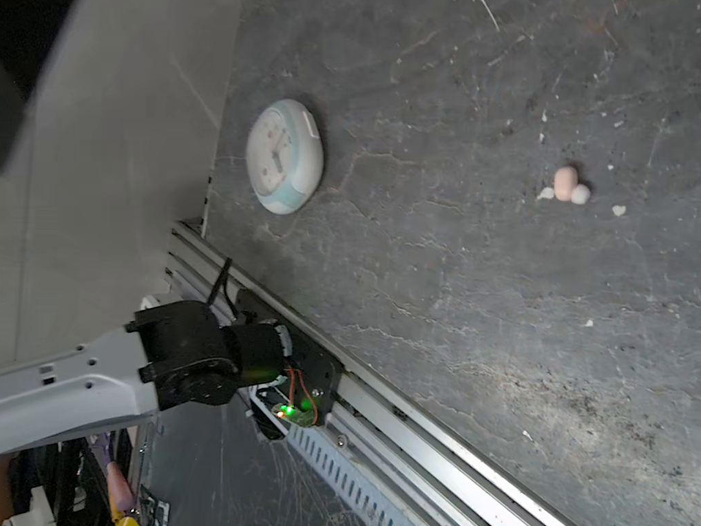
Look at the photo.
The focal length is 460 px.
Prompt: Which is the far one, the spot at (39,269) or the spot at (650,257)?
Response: the spot at (39,269)

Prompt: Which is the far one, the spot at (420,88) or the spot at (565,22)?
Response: the spot at (420,88)

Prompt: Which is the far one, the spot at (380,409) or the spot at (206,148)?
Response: the spot at (206,148)

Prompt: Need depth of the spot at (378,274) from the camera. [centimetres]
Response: 43.4cm

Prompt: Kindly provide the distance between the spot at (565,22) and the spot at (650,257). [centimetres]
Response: 16.5cm

